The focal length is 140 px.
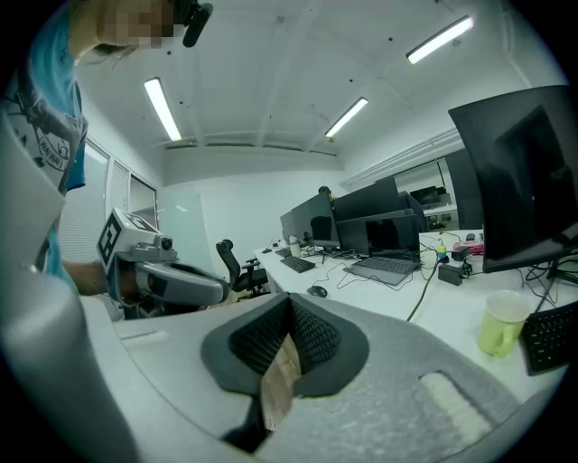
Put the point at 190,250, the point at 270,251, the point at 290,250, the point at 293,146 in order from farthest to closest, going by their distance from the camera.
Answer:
1. the point at 293,146
2. the point at 190,250
3. the point at 270,251
4. the point at 290,250

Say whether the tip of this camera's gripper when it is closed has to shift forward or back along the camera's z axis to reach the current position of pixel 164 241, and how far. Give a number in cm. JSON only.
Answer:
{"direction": "forward", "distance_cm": 4.4}

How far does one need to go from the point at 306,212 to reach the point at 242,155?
117.45 inches

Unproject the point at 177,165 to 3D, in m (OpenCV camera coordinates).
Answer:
(-2.615, -1.452, 2.496)

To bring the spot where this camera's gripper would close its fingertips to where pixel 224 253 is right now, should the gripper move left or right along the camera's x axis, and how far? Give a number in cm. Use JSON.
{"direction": "left", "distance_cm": 84.1}

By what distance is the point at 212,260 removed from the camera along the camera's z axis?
2569mm

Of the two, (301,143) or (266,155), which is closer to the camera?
(266,155)

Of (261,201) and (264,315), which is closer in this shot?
(264,315)

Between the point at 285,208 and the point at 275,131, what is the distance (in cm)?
193.7

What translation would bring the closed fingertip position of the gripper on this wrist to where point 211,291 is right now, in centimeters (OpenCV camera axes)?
(-6.9, 1.0, 1.0)

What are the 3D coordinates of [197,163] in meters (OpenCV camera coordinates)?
(-2.176, -1.533, 2.690)

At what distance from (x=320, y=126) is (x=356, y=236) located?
3421 millimetres

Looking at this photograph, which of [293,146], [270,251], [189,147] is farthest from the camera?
[293,146]

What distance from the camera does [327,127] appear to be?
9.380ft

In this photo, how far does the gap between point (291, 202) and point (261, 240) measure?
1.226m

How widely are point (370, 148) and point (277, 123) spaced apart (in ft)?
7.957

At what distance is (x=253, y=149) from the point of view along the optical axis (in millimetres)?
3261

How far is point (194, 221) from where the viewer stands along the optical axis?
253.1cm

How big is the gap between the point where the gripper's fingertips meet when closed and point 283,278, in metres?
0.741

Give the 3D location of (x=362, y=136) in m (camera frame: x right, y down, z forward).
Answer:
(1.959, -2.457, 2.982)

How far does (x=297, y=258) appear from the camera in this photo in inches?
44.35

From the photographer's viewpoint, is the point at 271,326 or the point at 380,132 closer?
the point at 271,326

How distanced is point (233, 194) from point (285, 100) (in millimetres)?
2290

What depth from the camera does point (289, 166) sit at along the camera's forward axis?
354.7cm

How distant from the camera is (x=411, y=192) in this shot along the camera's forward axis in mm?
2483

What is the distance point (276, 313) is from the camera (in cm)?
8.5

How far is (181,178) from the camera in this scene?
8.227 feet
